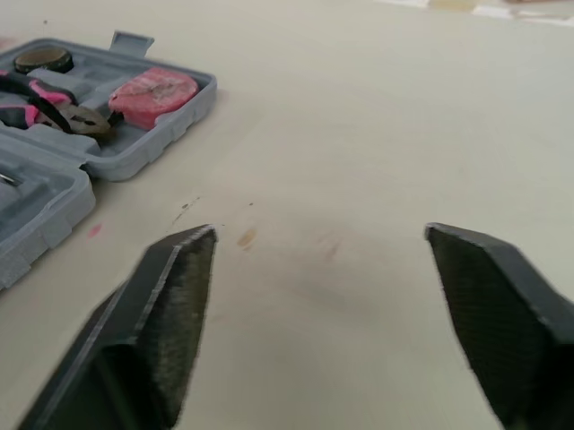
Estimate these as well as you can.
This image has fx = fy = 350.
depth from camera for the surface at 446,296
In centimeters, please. 9.1 centimeters.
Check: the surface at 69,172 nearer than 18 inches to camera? Yes.
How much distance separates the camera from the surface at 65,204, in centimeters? 17.8 centimeters.
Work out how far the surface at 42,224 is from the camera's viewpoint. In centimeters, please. 16.8 centimeters.
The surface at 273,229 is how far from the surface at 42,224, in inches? 4.5 inches.
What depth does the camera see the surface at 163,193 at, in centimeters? 21.1 centimeters.
